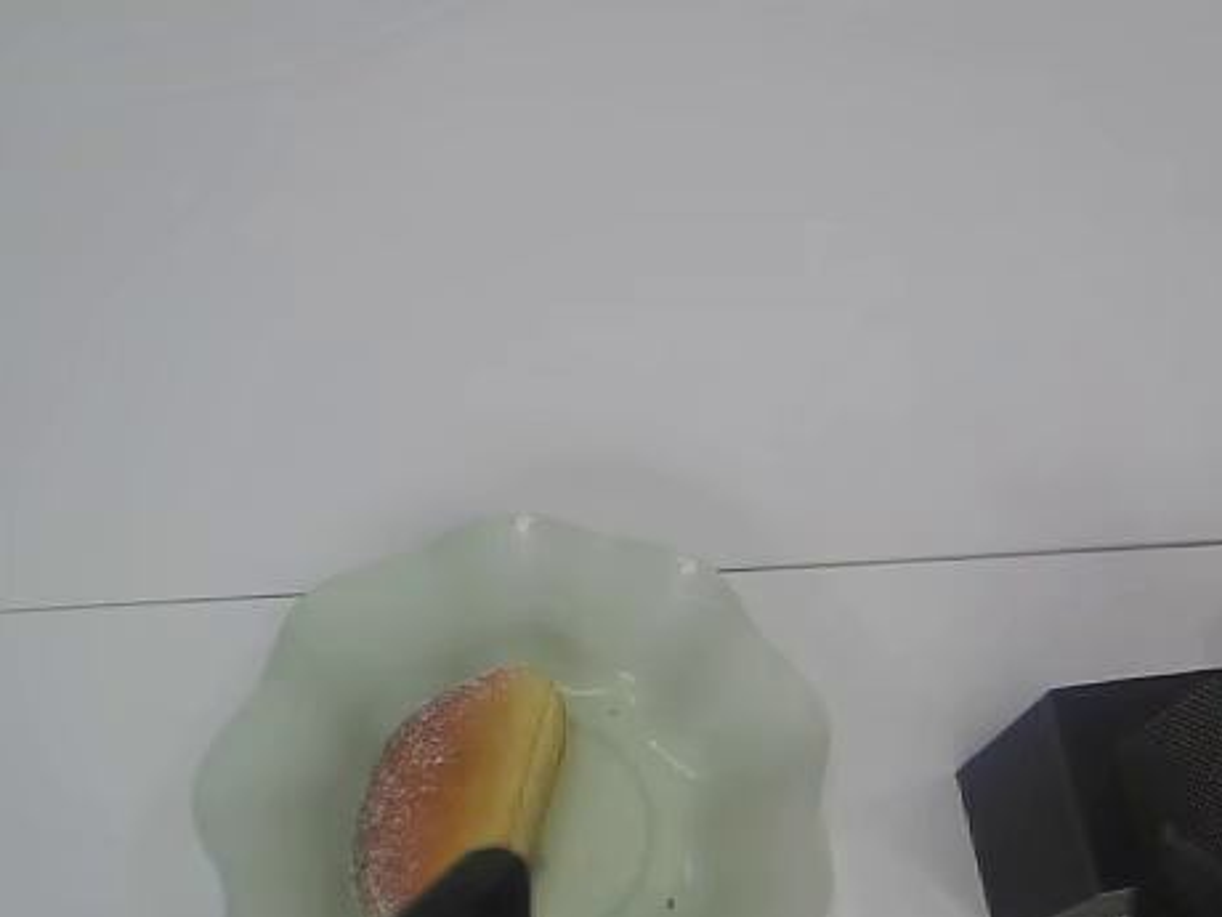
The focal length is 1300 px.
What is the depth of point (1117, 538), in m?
0.622
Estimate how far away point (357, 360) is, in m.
0.575
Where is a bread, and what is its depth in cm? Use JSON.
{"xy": [466, 777], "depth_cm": 45.3}
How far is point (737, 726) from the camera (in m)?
0.512
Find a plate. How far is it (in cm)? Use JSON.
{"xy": [684, 889], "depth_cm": 51.1}
